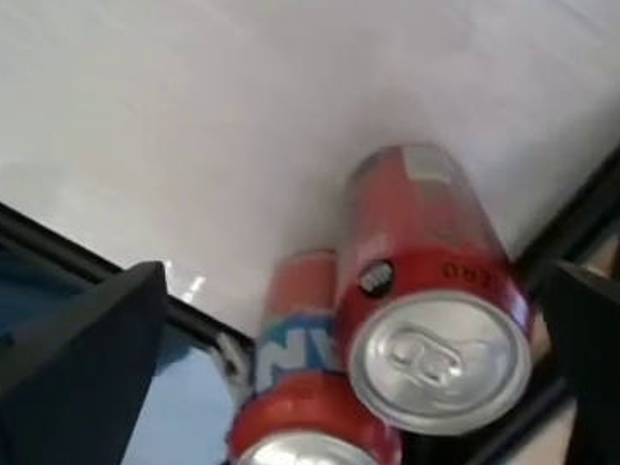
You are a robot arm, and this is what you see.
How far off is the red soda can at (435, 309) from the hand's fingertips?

Around 6 centimeters, I'd say.

